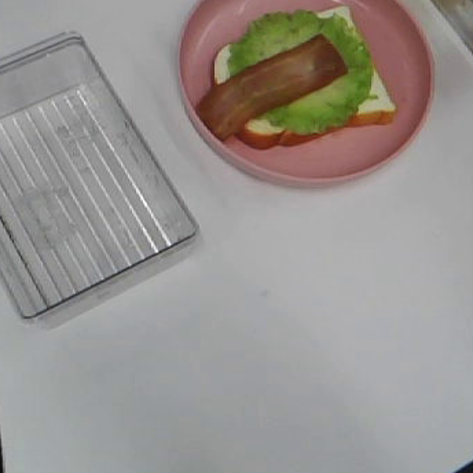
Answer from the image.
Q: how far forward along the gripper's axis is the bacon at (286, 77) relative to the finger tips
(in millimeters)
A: 442
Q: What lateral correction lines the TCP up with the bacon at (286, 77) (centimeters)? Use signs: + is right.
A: +4.1
